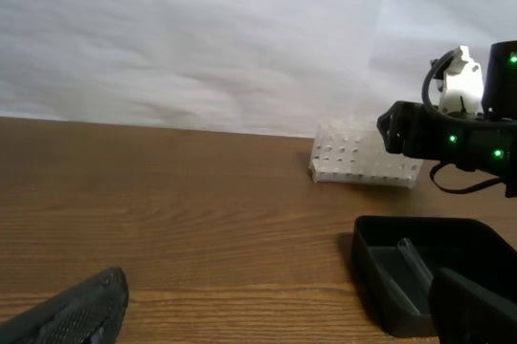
[request] How far past the fingertips, in the pointing direction, is the white perforated plastic rack @ [351, 159]? No need to be exact. Don't use digits.
[reply] thirty-nine centimetres
[request] How much lateral travel brings the tool tip in line with the white perforated plastic rack @ [351, 159]? No need to be exact. Don't use digits.
[reply] right by ten centimetres
[request] How far are you from the black plastic tray @ [460, 245]? Measure from the fingertips. No need to be exact. Don't use digits.
[reply] thirty-nine centimetres
